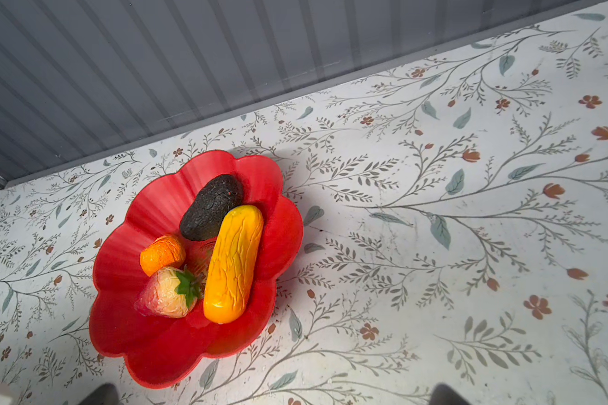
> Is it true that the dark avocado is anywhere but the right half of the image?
Yes
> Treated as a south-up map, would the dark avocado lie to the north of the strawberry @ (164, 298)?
No
